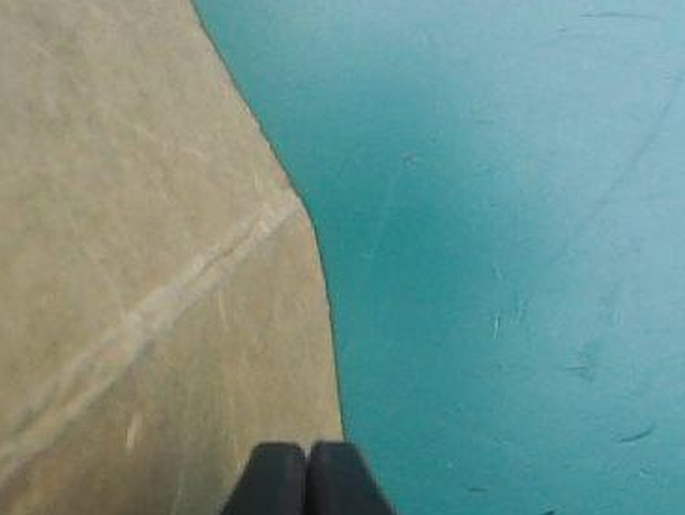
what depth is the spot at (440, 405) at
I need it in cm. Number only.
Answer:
24.0
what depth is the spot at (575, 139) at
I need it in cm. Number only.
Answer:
22.5
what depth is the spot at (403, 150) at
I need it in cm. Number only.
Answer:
22.8
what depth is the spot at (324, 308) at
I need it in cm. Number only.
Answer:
22.9
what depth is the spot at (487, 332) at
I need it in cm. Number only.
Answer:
23.5
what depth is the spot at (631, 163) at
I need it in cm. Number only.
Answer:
22.5
